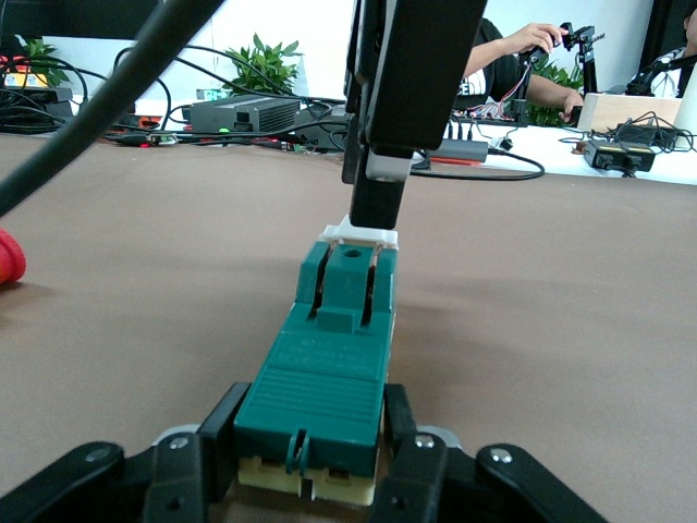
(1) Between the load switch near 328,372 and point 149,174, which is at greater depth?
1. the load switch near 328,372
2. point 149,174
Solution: 2.
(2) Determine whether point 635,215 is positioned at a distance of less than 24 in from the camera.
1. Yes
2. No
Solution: 1.
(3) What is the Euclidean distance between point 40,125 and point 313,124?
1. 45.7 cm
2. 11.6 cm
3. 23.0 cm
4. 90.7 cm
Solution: 1.
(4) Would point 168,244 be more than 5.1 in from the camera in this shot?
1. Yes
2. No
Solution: 1.
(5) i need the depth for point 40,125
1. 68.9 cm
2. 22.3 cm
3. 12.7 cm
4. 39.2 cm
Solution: 1.
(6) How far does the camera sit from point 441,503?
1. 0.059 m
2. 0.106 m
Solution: 2.
